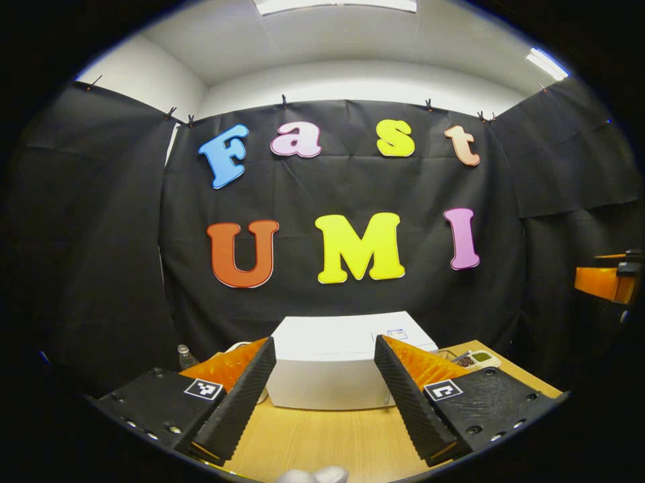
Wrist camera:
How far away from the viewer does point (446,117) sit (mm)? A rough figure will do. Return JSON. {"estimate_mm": 824}
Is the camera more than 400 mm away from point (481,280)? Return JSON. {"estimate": true}
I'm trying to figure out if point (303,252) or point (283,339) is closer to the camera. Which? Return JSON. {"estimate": "point (283,339)"}
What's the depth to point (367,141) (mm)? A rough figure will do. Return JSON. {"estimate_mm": 824}
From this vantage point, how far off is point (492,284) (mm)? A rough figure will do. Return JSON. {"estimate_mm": 728}
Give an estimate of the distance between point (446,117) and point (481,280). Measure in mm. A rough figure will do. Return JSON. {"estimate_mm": 967}
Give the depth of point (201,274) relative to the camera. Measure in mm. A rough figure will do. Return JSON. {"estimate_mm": 751}
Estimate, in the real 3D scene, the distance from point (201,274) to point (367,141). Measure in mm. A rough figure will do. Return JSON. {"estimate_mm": 931}
